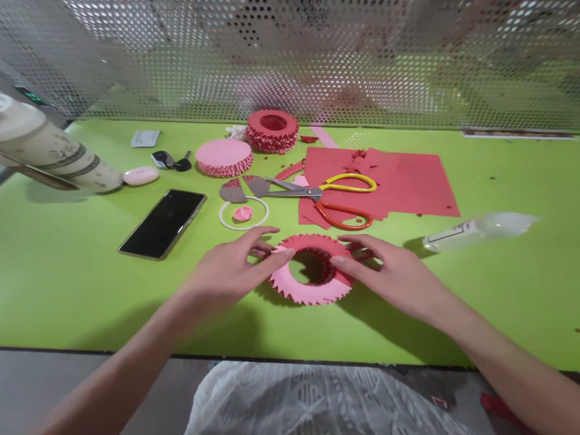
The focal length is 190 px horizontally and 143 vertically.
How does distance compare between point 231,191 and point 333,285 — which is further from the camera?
point 231,191

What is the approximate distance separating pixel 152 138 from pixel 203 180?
21.3 cm

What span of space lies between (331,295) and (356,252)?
0.353ft

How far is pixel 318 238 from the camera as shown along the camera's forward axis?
0.802ft

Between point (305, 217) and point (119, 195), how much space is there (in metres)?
0.360

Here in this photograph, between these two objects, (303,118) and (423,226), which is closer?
(423,226)

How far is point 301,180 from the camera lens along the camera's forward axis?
38.6cm

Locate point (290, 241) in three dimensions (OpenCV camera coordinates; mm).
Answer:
(1, 39, 239)

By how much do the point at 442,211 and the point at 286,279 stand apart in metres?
0.342

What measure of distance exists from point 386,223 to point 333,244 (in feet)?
0.516

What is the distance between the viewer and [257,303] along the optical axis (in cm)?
26.5

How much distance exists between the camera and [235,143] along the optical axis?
389mm

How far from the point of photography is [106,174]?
0.340 m

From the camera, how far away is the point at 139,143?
437 millimetres

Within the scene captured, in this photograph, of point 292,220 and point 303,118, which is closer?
point 292,220

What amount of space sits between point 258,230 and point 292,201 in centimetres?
13.6

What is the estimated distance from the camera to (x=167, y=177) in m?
0.393

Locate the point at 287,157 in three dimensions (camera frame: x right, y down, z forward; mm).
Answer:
(-5, -180, 429)

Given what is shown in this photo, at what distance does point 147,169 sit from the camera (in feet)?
1.221

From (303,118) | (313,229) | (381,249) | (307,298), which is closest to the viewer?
(307,298)

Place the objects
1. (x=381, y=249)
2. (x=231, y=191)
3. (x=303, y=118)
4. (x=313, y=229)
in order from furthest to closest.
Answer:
(x=303, y=118) → (x=231, y=191) → (x=313, y=229) → (x=381, y=249)

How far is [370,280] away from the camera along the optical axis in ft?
0.660

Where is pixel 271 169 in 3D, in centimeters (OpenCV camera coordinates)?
(-3.9, -13.7, 40.7)
